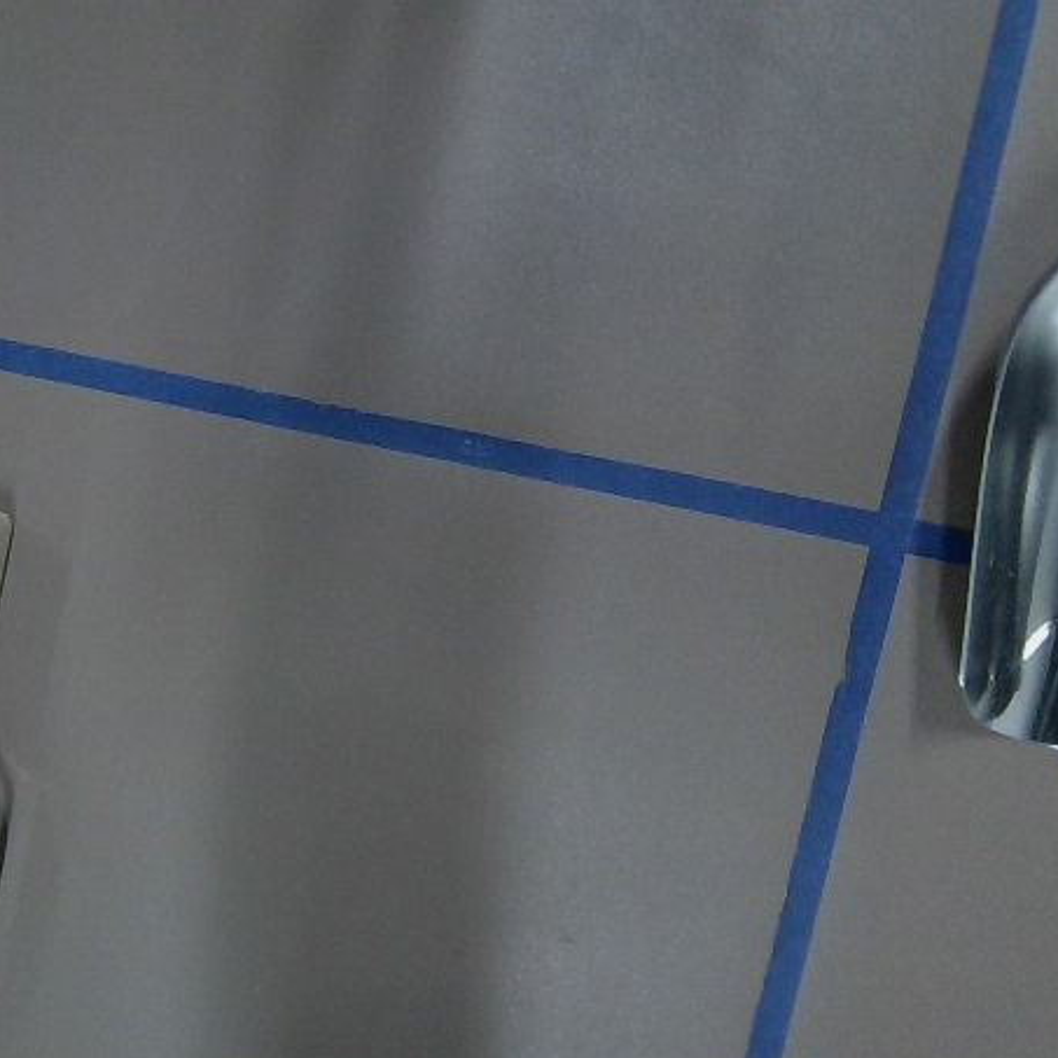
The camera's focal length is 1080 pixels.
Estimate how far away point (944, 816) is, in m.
0.307
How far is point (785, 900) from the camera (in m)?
0.315
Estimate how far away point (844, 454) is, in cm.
30.7
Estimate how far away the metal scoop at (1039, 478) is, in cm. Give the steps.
Actual span ~ 12.0 cm
Endpoints: (1039, 288), (1039, 741)
Span in pixels = 741 - 288 = 453 px
Distance from the camera = focal length * actual span / span in pixels = 1080 * 12.0 / 453 = 28.6 cm
